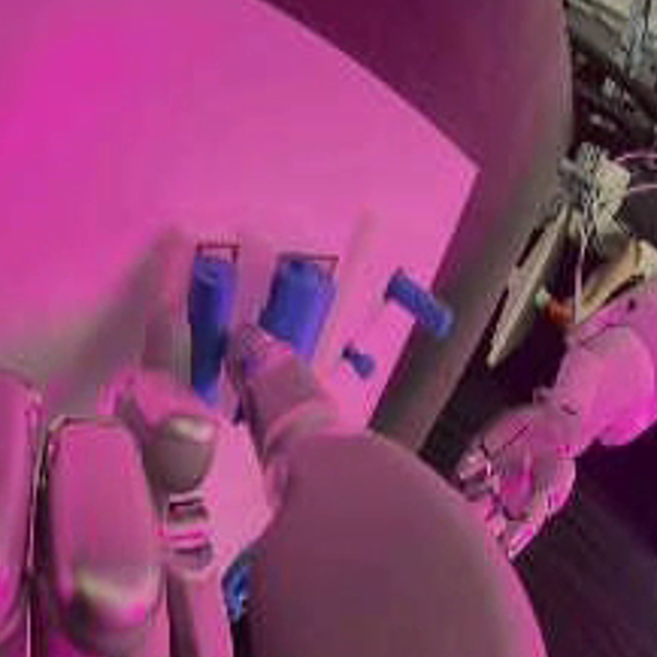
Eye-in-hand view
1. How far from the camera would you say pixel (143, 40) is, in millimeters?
96 millimeters.
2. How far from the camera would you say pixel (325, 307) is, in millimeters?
164 millimeters.
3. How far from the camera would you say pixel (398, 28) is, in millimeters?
181 millimeters.
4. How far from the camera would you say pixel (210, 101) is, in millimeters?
121 millimeters.
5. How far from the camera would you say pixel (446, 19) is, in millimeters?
211 millimeters.
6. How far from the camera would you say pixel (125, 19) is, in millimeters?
89 millimeters.
